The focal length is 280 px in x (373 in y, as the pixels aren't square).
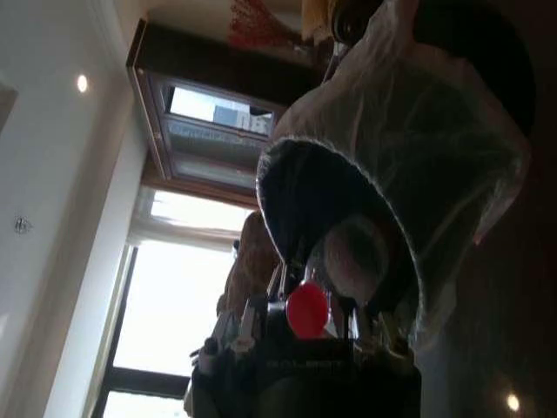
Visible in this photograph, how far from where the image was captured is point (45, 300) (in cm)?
235.1

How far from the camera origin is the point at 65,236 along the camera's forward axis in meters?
2.55

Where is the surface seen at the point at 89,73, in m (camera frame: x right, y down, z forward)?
(-1.807, -0.985, 2.643)

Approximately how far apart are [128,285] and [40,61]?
240.7 cm

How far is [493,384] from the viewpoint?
0.47 m

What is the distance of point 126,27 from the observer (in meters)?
2.68

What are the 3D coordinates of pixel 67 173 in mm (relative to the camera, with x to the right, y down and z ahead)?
(-1901, -263, 2495)

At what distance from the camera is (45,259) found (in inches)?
91.50

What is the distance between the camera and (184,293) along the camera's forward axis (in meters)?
3.96

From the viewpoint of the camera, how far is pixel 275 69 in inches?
106.08

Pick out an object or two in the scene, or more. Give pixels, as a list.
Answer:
- red cap (306,308)

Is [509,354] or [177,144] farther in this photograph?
[177,144]

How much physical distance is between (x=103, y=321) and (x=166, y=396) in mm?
1109

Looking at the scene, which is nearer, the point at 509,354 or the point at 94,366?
the point at 509,354

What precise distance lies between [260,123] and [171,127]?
3.323 feet

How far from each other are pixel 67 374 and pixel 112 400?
46.90 inches

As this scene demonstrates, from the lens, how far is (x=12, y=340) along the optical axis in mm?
2057
